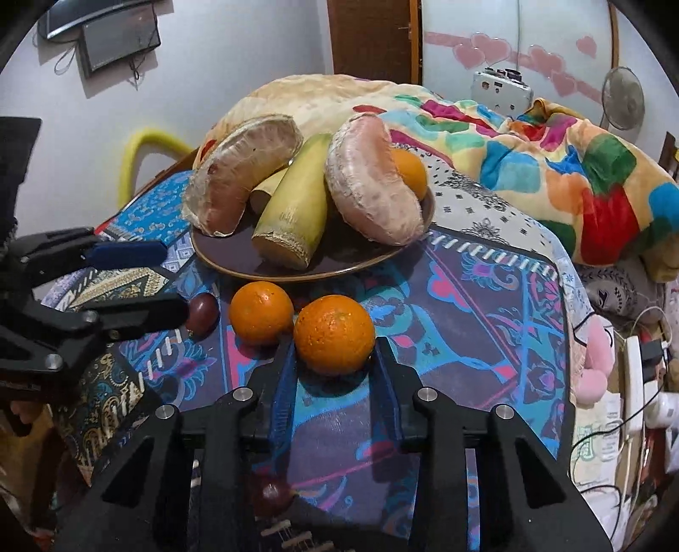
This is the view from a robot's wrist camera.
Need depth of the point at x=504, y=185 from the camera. About 13.6 inches
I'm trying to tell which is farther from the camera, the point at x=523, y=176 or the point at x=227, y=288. The point at x=523, y=176
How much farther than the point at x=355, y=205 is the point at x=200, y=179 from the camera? About 1.1 inches
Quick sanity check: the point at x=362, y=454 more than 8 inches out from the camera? No
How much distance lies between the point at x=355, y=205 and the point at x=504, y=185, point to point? About 14.4 inches
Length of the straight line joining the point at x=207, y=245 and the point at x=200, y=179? About 1.9 inches
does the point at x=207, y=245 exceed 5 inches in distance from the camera Yes
